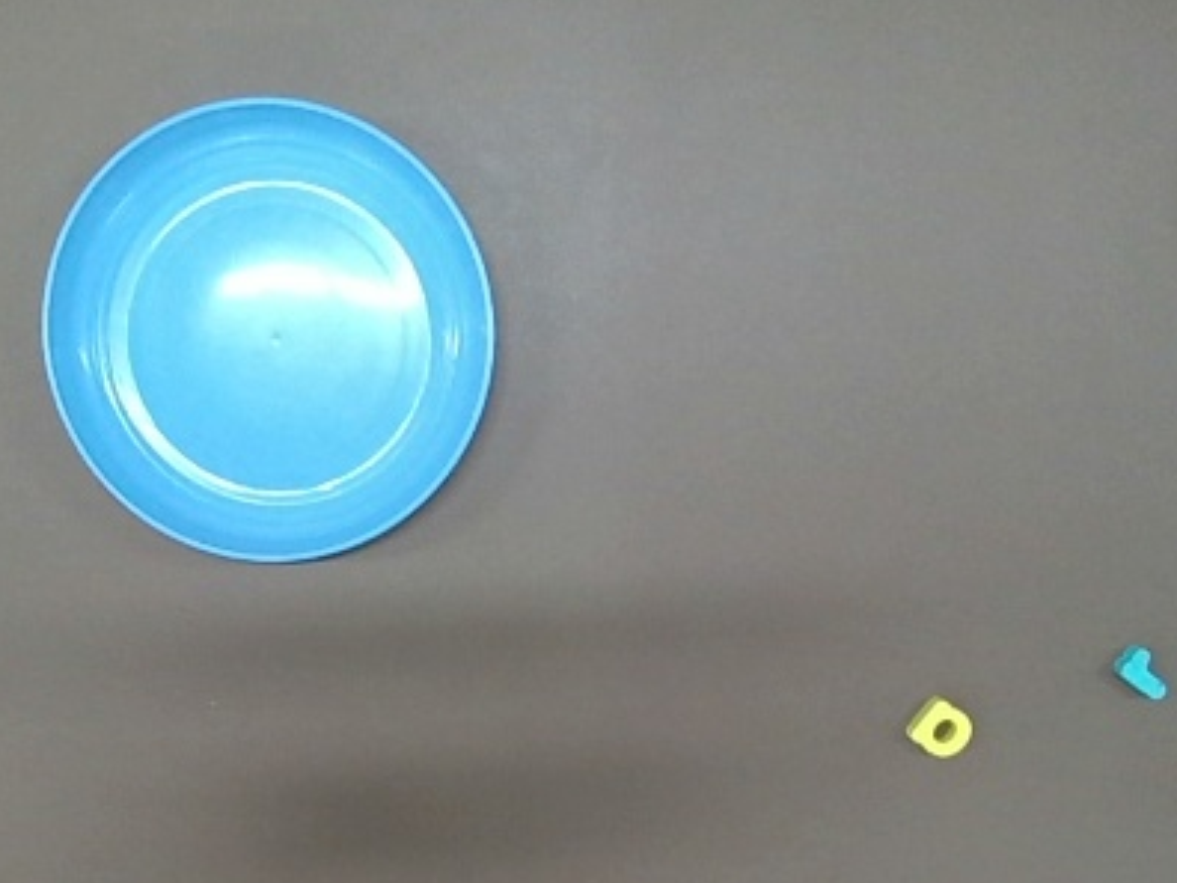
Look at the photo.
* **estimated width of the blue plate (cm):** 19.8
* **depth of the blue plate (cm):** 52.0
